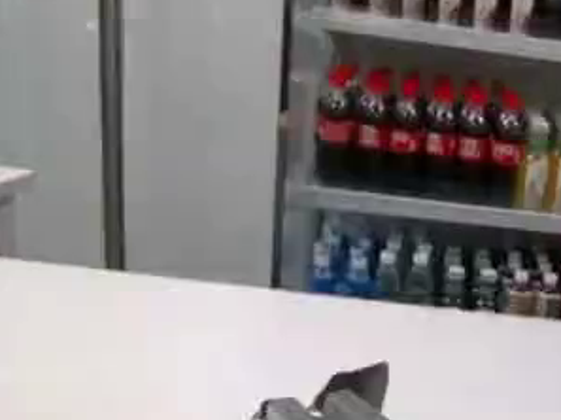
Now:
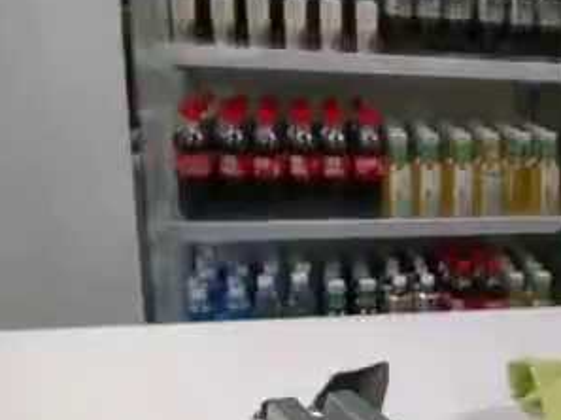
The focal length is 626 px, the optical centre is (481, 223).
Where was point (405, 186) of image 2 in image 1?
[540, 178]
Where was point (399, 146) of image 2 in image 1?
[539, 135]
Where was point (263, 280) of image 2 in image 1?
[385, 256]
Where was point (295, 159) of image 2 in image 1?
[432, 137]
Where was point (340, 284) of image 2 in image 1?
[461, 271]
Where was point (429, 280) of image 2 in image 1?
[552, 280]
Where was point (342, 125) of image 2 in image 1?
[483, 107]
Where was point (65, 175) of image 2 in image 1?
[215, 129]
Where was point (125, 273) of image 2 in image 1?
[256, 229]
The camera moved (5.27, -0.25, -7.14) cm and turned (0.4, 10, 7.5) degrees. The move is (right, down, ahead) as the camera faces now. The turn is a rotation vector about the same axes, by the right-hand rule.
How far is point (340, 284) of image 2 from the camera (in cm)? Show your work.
Match in image 1: (461, 271)
Lens distortion: small
Without the rotation = (461, 271) rotated by (-0.4, -10, -7.5) degrees = (357, 286)
Parallax in x = 357 - 340 = 17 px
Pixels from centre = 357 - 481 = -124 px
Depth = (focal length * move right - pixels from centre * move ahead) / parallax = (626 * 5.27 - (-124) * (-7.14)) / 17 = (3299.02 - 885.36) / 17 = 2413.66 / 17 = 142.0 cm
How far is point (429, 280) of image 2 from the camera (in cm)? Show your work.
Match in image 1: (552, 280)
Lens distortion: small
Without the rotation = (552, 280) rotated by (-0.4, -10, -7.5) degrees = (450, 282)
Parallax in x = 450 - 429 = 21 px
Pixels from centre = 450 - 481 = -31 px
Depth = (focal length * move right - pixels from centre * move ahead) / parallax = (626 * 5.27 - (-31) * (-7.14)) / 21 = (3299.02 - 221.34) / 21 = 3077.68 / 21 = 146.6 cm
